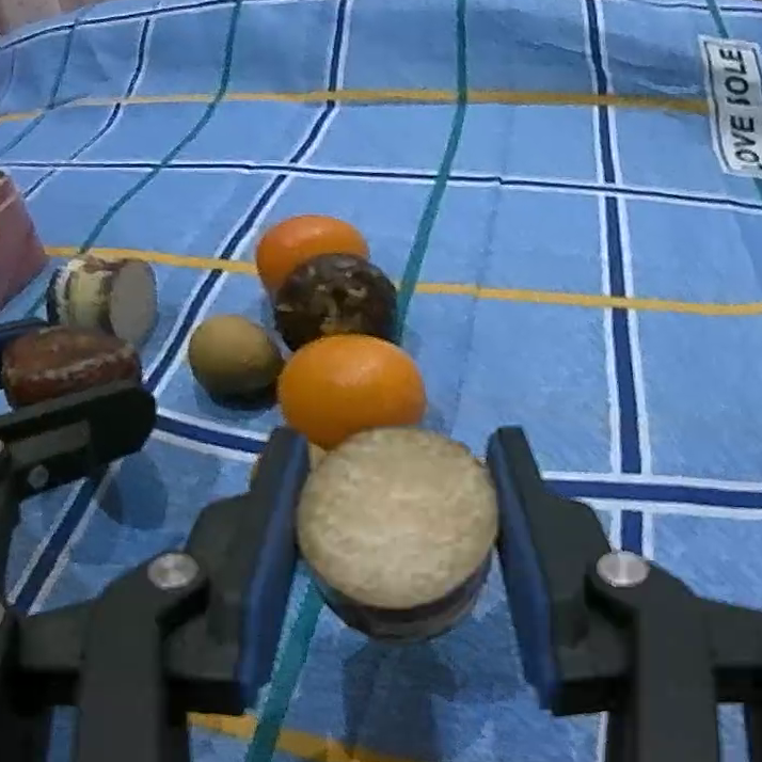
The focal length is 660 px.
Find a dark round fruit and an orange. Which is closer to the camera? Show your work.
Dark round fruit: at (336, 291), depth ≈ 19.2 cm
Orange: at (343, 383), depth ≈ 16.8 cm
Depths: 16.8 < 19.2
Answer: orange
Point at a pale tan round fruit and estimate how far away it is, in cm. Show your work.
Position in the image: (236, 360)
Edges: (234, 315), (234, 400)
Size in pixels = 400 - 315 = 85 px
True size ≈ 2.7 cm
Depth = focal length * true size / size in pixels = 660 * 2.7 / 85 = 21.0 cm
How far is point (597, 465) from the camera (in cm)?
16.6
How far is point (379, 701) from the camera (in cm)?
12.3
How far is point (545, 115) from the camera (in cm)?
33.5
